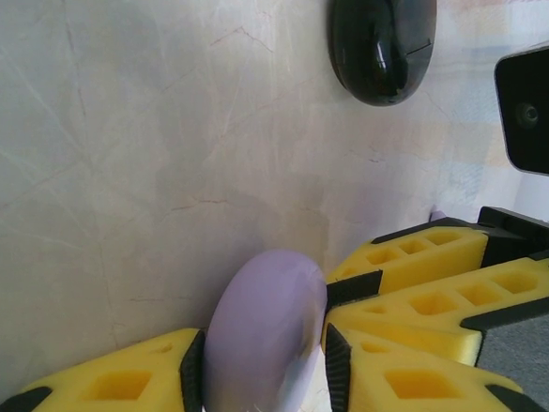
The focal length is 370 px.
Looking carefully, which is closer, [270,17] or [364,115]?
[270,17]

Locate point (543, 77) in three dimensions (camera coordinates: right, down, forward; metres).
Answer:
(0.085, -0.040, 0.118)

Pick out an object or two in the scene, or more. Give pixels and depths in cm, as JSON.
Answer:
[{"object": "glossy oval black puck", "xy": [382, 38], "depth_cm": 10.5}]

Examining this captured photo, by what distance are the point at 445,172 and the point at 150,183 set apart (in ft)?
0.751

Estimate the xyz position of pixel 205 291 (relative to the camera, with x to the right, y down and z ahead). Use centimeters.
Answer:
(-1.8, 2.2, 9.6)

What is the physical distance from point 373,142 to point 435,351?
9.2 cm

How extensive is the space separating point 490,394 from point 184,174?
7.1cm

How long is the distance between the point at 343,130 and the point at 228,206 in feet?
0.198

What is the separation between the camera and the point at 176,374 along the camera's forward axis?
0.067 metres

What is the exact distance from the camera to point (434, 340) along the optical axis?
0.286ft

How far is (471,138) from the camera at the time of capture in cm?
29.5

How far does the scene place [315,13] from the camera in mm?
109

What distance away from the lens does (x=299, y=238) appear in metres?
0.127

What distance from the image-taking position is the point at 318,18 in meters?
0.110

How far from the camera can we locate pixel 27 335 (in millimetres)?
63

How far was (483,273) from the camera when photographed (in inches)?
4.14

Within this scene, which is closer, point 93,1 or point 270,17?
point 93,1

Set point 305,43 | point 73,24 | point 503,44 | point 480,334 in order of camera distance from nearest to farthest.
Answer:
1. point 73,24
2. point 480,334
3. point 305,43
4. point 503,44
